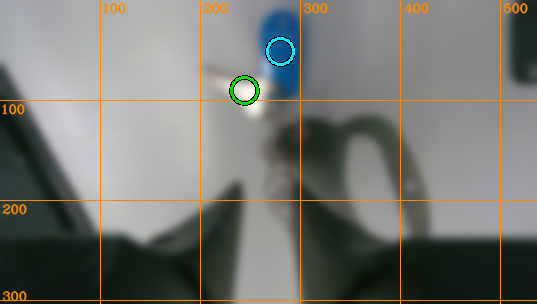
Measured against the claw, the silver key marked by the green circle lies left.
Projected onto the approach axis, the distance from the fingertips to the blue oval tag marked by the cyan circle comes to 5.5 cm.
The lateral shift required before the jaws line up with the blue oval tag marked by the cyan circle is 0.8 cm to the right.
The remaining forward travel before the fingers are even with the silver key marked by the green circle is 5.1 cm.
